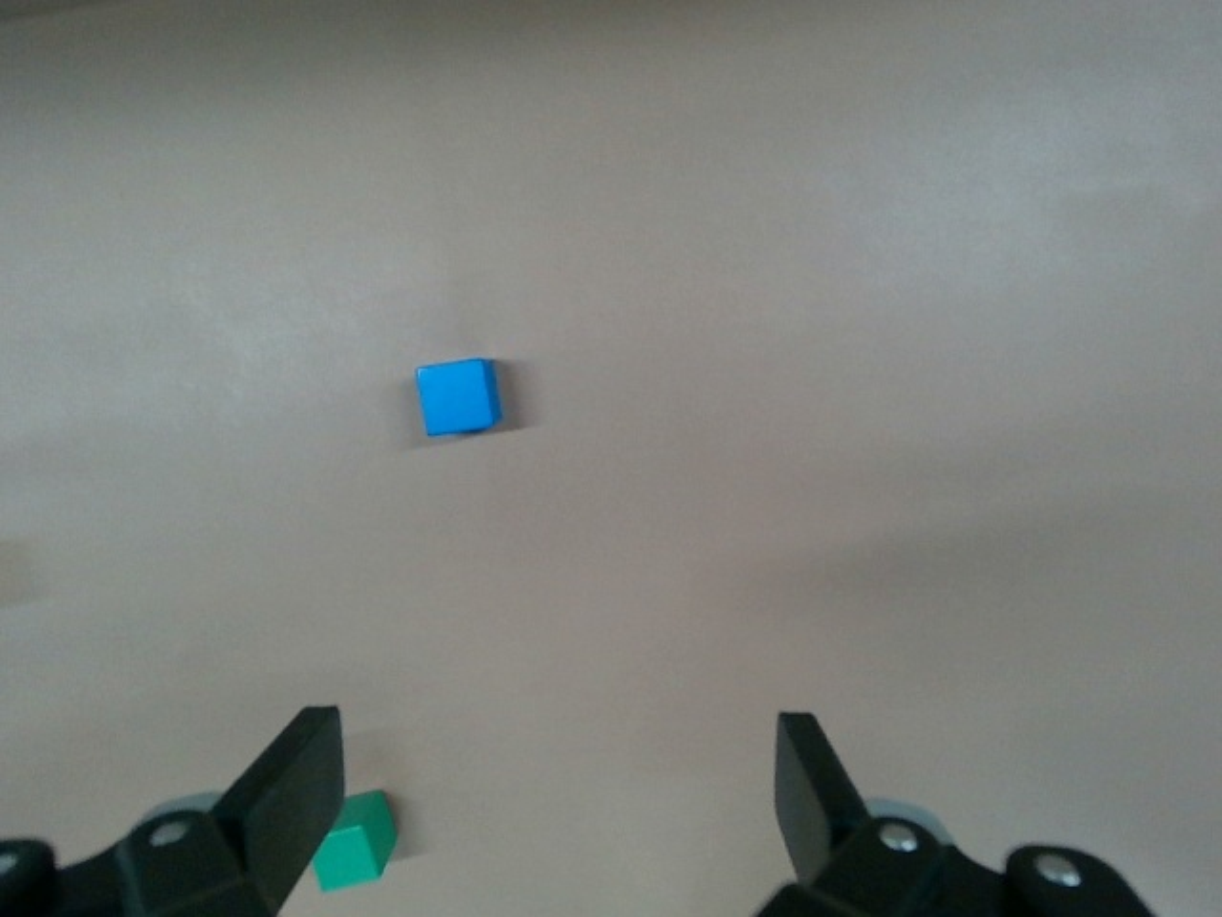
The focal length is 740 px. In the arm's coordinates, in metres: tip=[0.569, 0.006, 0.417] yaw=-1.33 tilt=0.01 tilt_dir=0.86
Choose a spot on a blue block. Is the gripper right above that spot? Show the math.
Blue block: pixel (461, 400)
Where the gripper would land: (601, 482)
Gap right in the image: about -0.097 m
Gap up in the image: about 0.066 m
Image right, in the arm's axes = (cos(yaw), sin(yaw)) = (cos(-1.33), sin(-1.33)) = (0.238, -0.971)
Image up, in the arm's axes = (-sin(yaw), cos(yaw)) = (0.971, 0.238)
Move = gap right * image right + gap up * image up = -0.097 * (0.238, -0.971) + 0.066 * (0.971, 0.238) = (0.041, 0.110) m
Goal = tip + move = (0.569, 0.006) + (0.041, 0.110) = (0.610, 0.116) m
Distance to move = sqrt(0.041^2 + 0.110^2) = 0.117 m
Lined up (within 0.02 m)? 0.117 >= 0.02, so no
